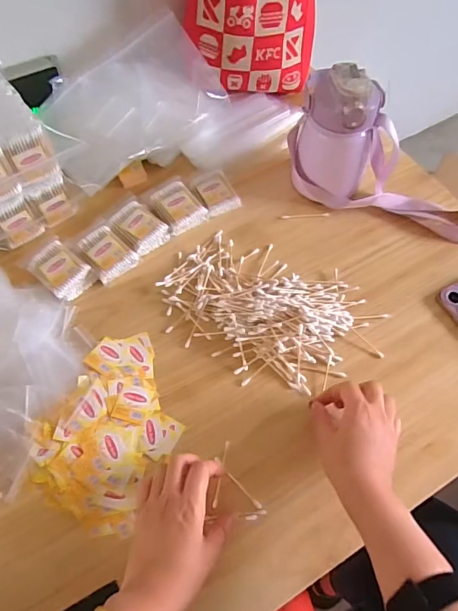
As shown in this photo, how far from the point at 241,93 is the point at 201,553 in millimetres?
686

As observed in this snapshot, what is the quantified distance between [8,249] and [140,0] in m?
0.465

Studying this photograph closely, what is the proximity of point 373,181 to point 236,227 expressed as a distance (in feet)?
0.717

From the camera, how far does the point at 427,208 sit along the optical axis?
64.8 centimetres

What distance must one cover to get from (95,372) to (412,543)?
0.378 metres

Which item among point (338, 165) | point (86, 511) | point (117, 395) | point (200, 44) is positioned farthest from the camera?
point (200, 44)

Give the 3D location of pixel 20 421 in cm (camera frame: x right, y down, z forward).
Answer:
(-24.0, 13.4, 49.6)

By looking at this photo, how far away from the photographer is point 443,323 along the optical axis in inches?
22.11

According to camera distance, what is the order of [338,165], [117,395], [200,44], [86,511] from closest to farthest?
[86,511] → [117,395] → [338,165] → [200,44]

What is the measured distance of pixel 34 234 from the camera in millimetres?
625

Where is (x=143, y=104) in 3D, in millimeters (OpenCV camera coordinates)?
(-127, -300, 643)

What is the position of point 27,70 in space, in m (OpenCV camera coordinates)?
(-0.307, -0.358, 0.658)

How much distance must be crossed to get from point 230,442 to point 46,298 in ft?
0.988

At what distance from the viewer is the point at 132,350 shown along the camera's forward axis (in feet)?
1.803

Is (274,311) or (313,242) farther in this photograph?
(313,242)

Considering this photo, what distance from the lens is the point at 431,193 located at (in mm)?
670

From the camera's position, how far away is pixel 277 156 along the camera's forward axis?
2.309ft

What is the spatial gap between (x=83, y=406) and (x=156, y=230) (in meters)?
0.251

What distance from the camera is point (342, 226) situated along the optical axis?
645mm

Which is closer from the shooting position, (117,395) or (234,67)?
(117,395)

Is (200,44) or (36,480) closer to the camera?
(36,480)

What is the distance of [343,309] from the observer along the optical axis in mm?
562

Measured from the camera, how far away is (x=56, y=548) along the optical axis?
0.464 m
